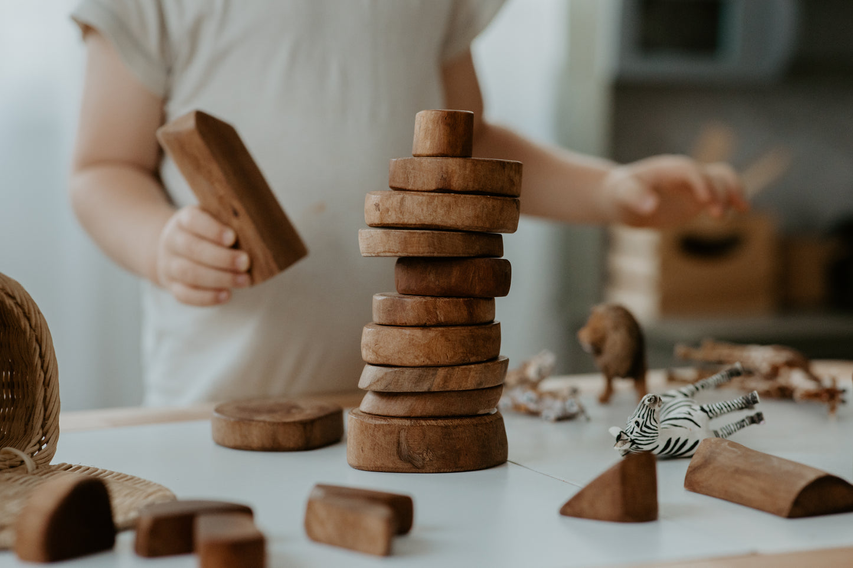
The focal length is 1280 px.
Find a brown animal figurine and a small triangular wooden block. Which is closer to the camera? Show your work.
Brown animal figurine: at (615, 346), depth ≈ 85.5 cm
Small triangular wooden block: at (619, 493), depth ≈ 59.6 cm
Depths: 59.6 < 85.5
Answer: small triangular wooden block
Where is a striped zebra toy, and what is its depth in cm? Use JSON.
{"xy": [682, 420], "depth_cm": 71.1}
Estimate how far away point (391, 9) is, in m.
1.039
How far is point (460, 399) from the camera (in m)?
0.687
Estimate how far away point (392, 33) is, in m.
1.043
